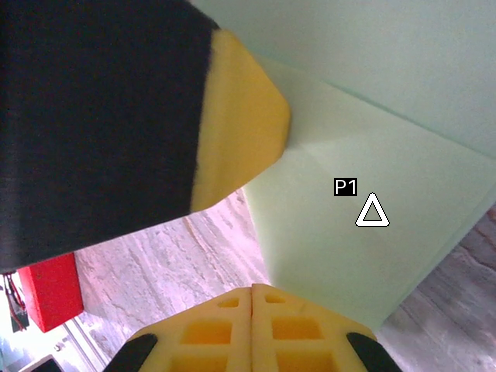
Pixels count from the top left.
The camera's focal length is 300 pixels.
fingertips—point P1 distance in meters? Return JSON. {"answer_m": 0.045}
